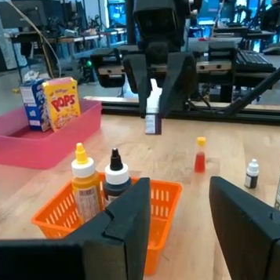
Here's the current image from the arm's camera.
end effector tip to the dark white-tipped bottle at (117, 177) distance (inches): 7
the yellow-capped bottle at (84, 184) from gripper fingertips (inches): 9
